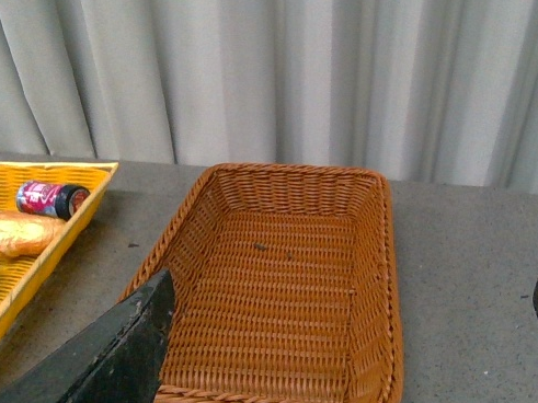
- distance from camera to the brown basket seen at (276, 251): 52.5 cm
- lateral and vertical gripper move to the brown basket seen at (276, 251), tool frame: 4.9 cm to the left and 26.5 cm down
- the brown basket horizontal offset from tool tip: 4.9 cm to the left
